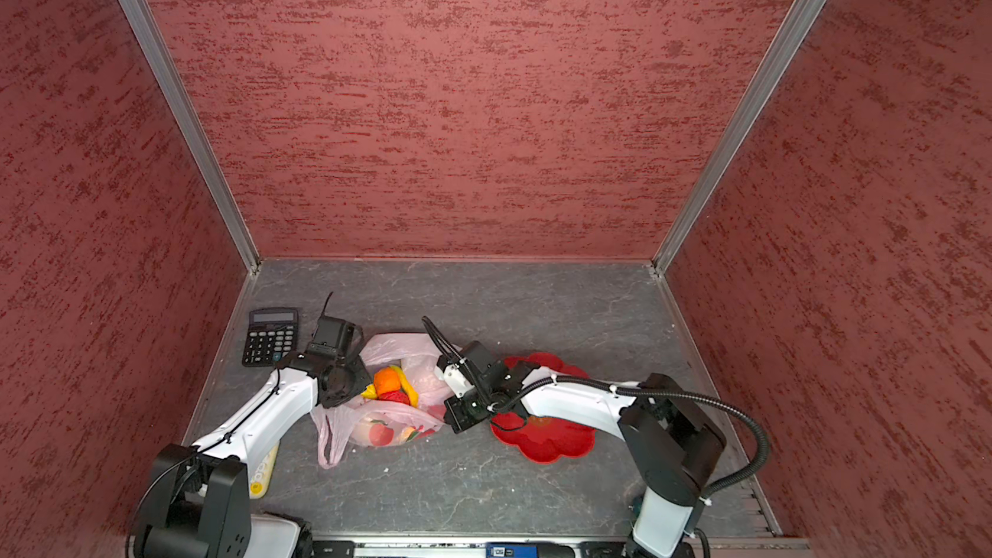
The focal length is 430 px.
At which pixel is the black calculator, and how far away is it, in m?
(272, 335), 1.042 m
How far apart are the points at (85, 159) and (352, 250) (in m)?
0.652
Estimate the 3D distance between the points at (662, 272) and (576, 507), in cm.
77.9
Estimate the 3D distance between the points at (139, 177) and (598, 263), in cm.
112.0
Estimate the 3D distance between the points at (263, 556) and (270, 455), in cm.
31.0
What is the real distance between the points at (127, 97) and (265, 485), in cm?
76.3
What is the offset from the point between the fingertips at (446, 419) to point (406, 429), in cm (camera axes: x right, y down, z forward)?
-8.3, 1.6, -1.8
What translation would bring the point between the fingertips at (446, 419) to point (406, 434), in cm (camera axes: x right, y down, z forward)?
-8.3, 2.8, -1.2
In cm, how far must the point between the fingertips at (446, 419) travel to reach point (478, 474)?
12.5
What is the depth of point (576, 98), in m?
0.902
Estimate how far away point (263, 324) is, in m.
1.059
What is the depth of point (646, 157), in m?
1.020
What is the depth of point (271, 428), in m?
0.519
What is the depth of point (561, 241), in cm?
121.9
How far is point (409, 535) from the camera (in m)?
0.803
